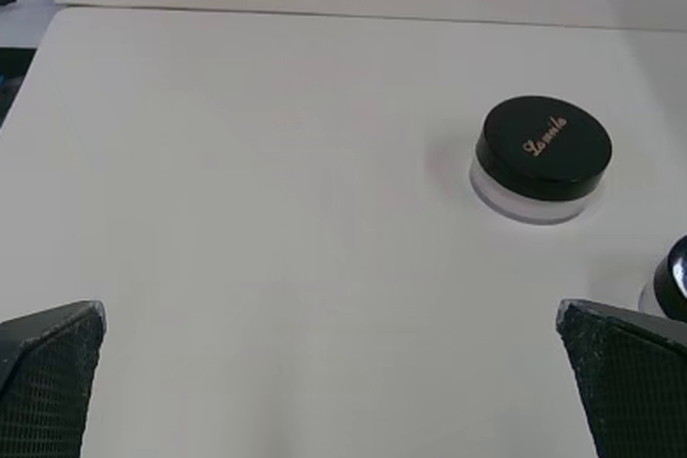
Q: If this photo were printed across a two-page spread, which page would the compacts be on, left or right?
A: right
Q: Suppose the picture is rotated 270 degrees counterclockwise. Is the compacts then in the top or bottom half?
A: bottom
